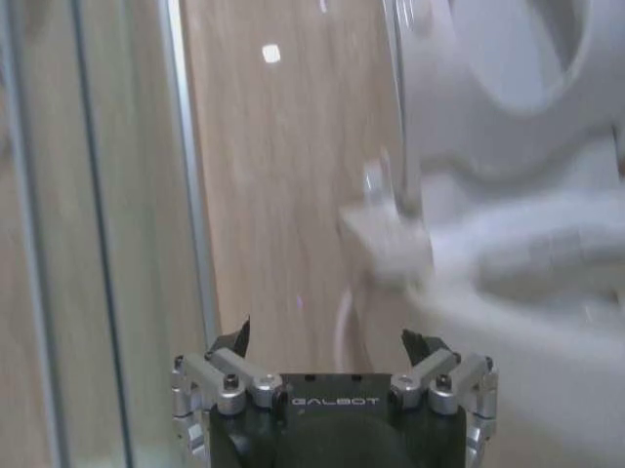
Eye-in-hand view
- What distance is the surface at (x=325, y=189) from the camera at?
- 804 mm
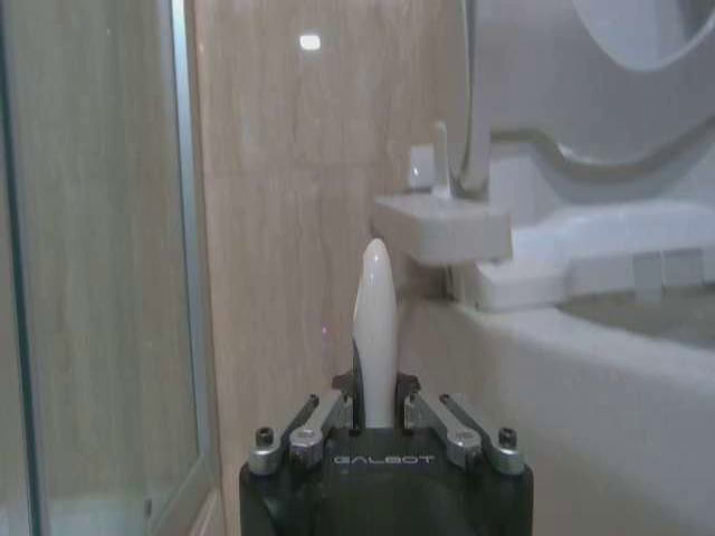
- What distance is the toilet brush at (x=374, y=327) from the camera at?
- 178 mm
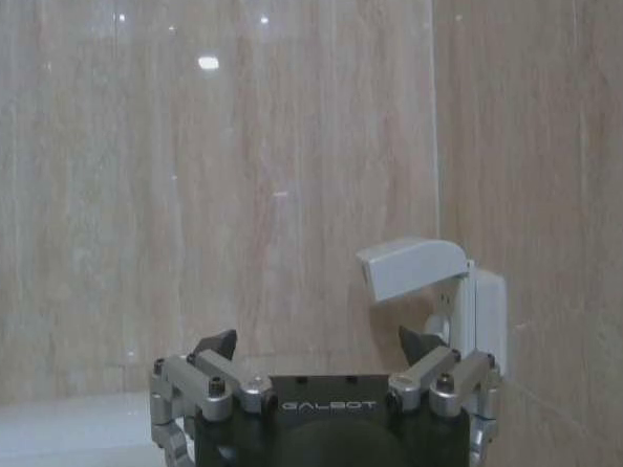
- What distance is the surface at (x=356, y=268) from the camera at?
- 498 mm
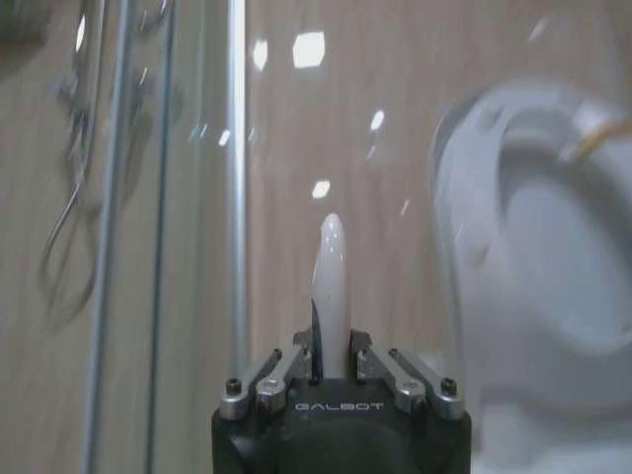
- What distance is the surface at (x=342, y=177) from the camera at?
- 896 mm
